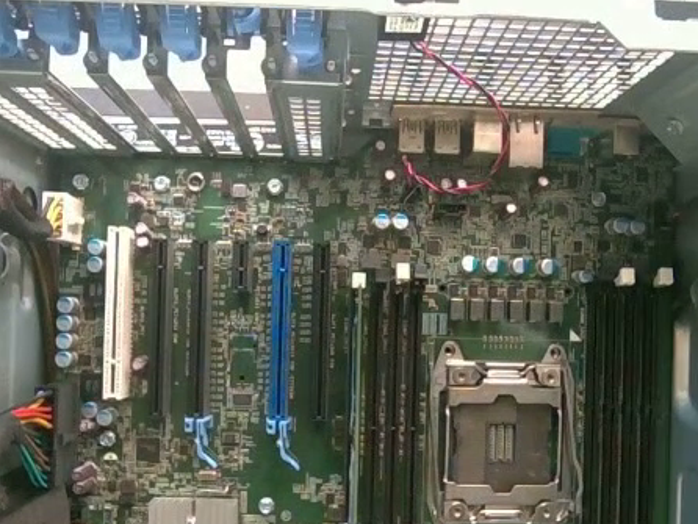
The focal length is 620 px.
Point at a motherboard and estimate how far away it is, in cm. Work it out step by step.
Pixel: (313, 349)
Edges: (82, 382), (662, 382)
Size in pixels = 662 - 82 = 580 px
Actual size ≈ 30.5 cm
Depth = focal length * actual size / size in pixels = 620 * 30.5 / 580 = 32.6 cm
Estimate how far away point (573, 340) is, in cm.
32.8
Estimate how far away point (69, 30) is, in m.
0.20
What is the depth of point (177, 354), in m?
0.32
